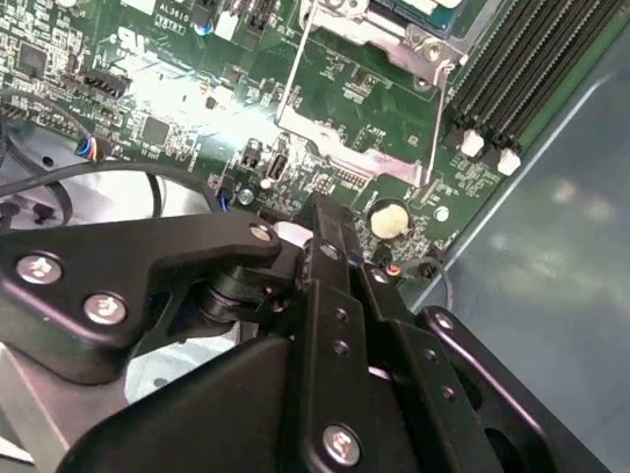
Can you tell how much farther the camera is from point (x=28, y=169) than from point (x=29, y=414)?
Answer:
15.0 cm
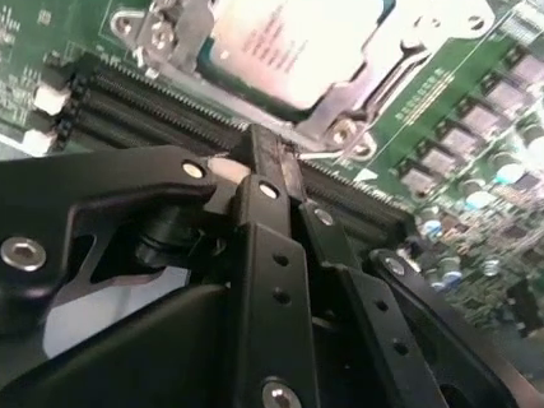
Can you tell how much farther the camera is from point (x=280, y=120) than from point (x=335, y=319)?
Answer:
7.9 cm
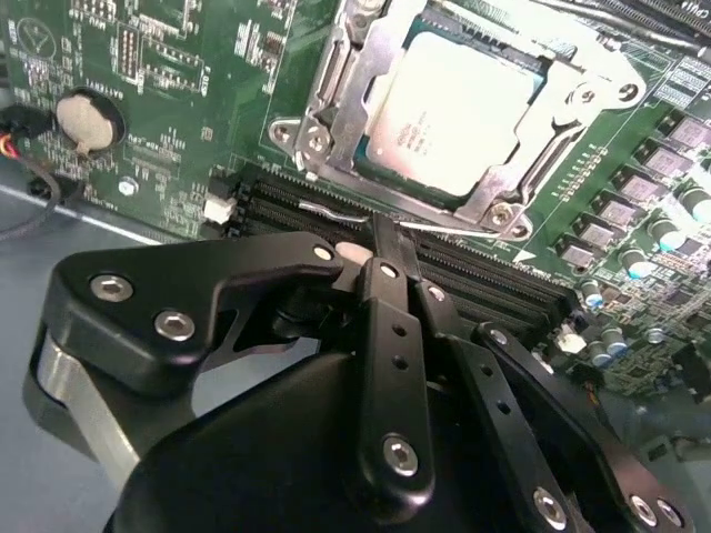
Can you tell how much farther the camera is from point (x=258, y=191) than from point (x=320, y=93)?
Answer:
2.5 cm
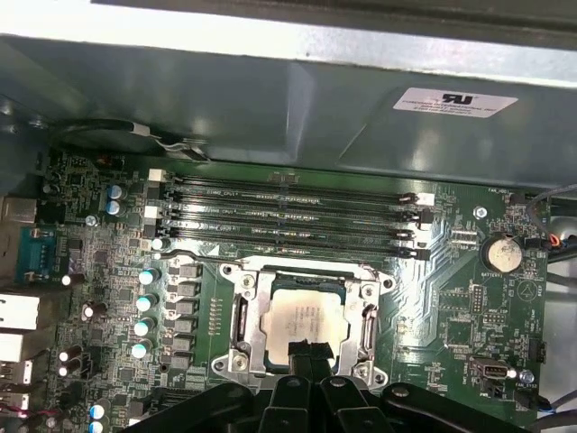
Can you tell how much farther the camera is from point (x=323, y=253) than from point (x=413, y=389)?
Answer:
10.1 cm
